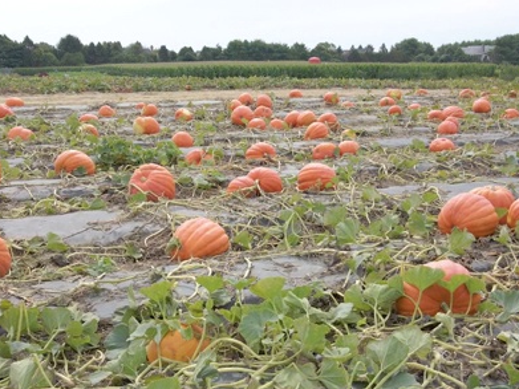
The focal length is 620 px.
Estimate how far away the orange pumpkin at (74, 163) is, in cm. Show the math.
Edges: (53, 163), (96, 165)
True size ≈ 38.2 cm
Apparent size = sqrt((96 - 53)^2 + (165 - 163)^2) = 43 px
Depth = focal length * true size / apparent size = 620 * 38.2 / 43 = 550.8 cm
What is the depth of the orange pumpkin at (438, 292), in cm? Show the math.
Edges: (396, 302), (482, 298)
True size ≈ 33.3 cm
Apparent size = sqrt((482 - 396)^2 + (302 - 298)^2) = 86 px
Depth = focal length * true size / apparent size = 620 * 33.3 / 86 = 240.1 cm
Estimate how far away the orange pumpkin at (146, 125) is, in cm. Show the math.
Edges: (133, 125), (160, 125)
True size ≈ 35.7 cm
Apparent size = 160 - 133 = 27 px
Depth = focal length * true size / apparent size = 620 * 35.7 / 27 = 819.8 cm
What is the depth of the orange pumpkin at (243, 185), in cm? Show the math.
Edges: (226, 188), (257, 188)
True size ≈ 23.5 cm
Apparent size = 257 - 226 = 31 px
Depth = focal length * true size / apparent size = 620 * 23.5 / 31 = 470.0 cm
